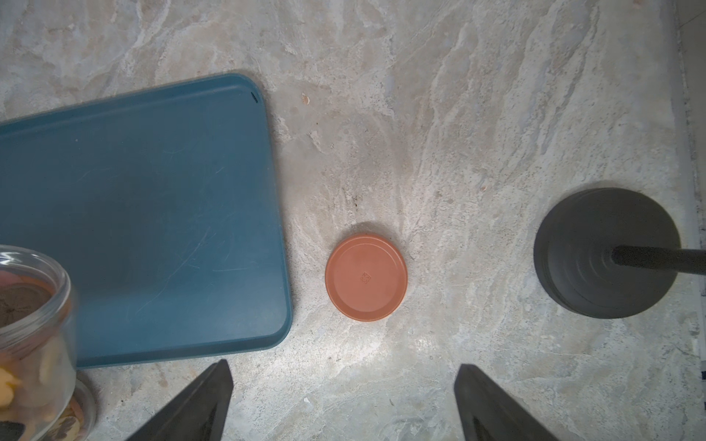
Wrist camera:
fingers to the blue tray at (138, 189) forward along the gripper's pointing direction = 8.1 in.
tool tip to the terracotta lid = 6.0 in.
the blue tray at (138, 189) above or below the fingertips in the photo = Above.
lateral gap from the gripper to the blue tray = Left: 9.1 in.
